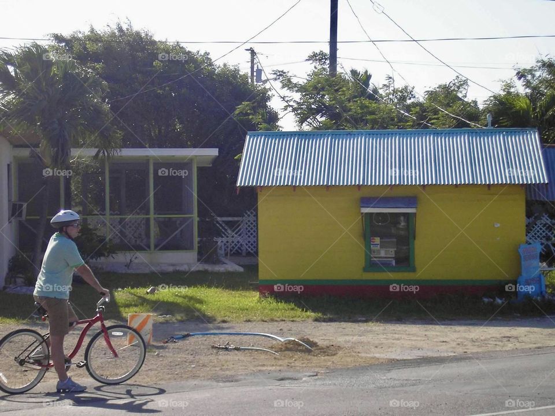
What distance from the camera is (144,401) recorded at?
6.79 meters

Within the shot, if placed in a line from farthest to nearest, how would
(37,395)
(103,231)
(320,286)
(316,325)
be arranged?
(103,231) → (320,286) → (316,325) → (37,395)

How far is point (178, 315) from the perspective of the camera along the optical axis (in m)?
12.4

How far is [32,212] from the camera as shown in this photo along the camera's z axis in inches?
774

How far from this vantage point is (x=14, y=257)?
15.9 m

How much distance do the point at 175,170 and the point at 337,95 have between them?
25.4 ft

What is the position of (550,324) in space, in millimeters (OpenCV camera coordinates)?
(4981, 2124, 11875)

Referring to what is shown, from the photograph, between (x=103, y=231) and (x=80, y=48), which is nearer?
(x=103, y=231)

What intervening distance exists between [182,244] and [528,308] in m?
10.8

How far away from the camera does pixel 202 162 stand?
21766mm

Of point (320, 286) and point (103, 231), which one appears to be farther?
point (103, 231)

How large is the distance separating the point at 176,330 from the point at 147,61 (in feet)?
62.6

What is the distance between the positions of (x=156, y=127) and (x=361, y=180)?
15906 mm

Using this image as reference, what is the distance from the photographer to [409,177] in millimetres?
13789

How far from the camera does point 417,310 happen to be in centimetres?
1304

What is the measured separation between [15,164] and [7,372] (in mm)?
13481

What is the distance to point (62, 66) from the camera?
14.6 meters

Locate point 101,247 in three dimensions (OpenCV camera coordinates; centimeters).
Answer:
(-470, 104, 1738)

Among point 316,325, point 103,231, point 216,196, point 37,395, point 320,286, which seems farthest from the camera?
point 216,196

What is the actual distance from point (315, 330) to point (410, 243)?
12.3 feet

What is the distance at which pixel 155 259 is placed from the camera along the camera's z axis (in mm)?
19438

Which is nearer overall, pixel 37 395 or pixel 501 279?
pixel 37 395

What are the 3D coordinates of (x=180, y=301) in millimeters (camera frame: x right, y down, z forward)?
(-2046, 1985, 13758)
